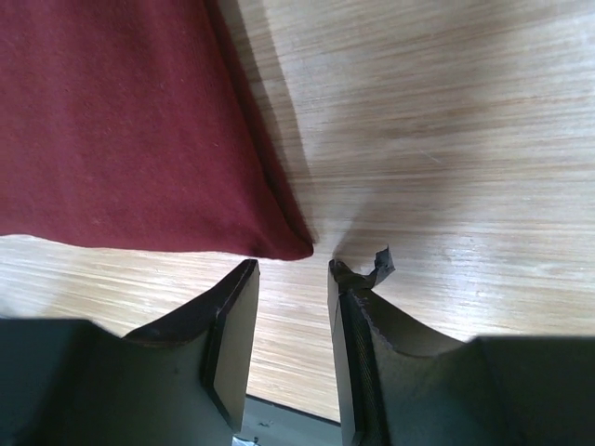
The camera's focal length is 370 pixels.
Tell me the distance from the viewpoint to the spot at (206, 39). I need it in cm. Its depth is about 10.4 cm.
Which sits further from the lens, the spot at (395, 165) or the spot at (213, 418)? the spot at (395, 165)
Tell me how far into the scene the spot at (84, 257) sits, measured from the camera. I need it in cm. 25.4 cm from the camera.
